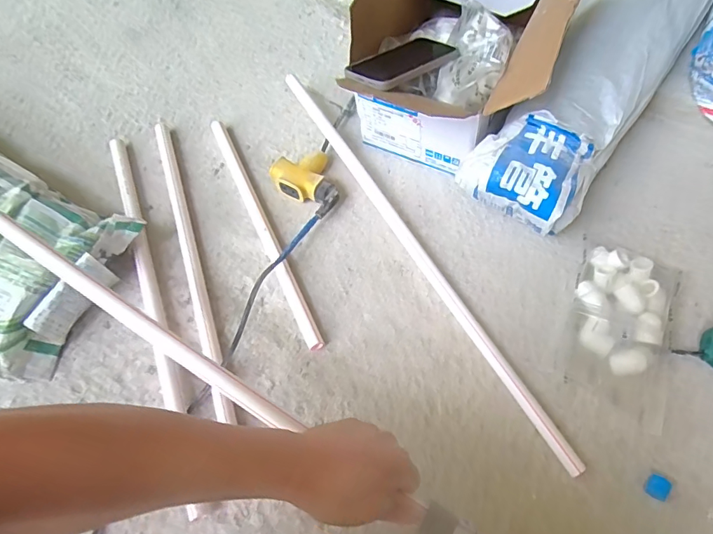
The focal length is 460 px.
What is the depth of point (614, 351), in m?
0.595
